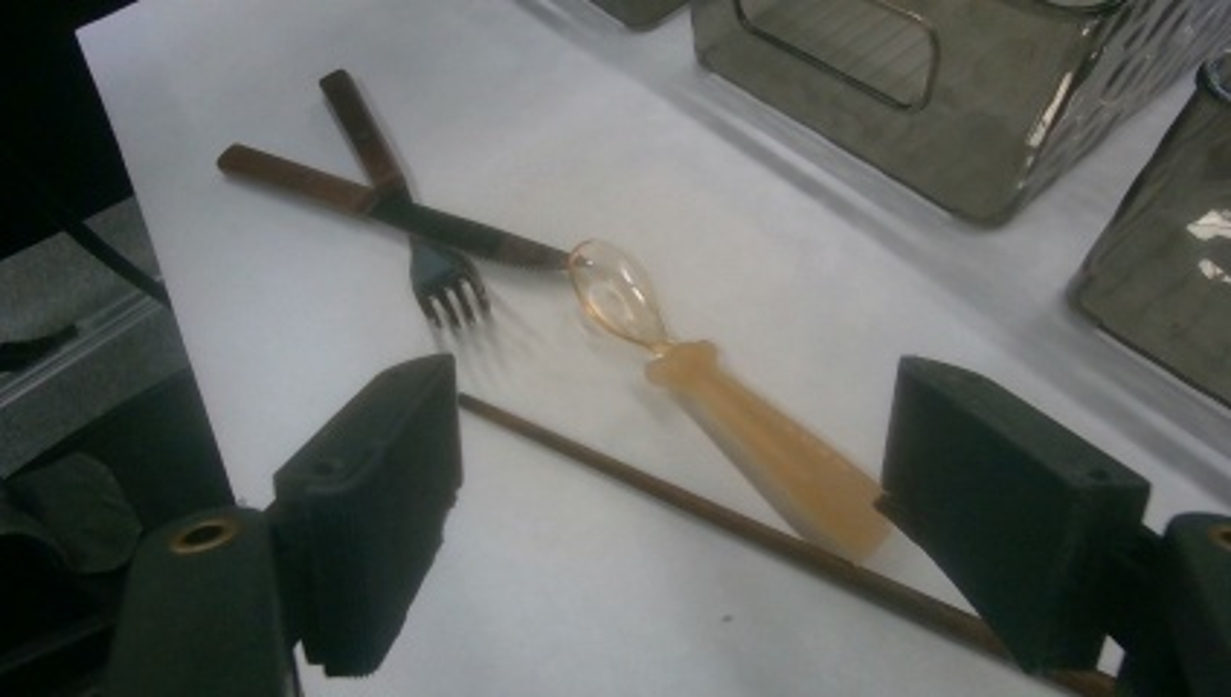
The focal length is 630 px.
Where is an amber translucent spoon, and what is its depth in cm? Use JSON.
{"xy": [817, 489], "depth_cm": 17.2}
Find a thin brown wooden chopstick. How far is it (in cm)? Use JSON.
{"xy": [878, 588], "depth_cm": 15.9}
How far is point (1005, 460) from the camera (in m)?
0.07
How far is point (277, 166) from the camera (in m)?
0.28
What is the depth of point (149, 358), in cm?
116.2
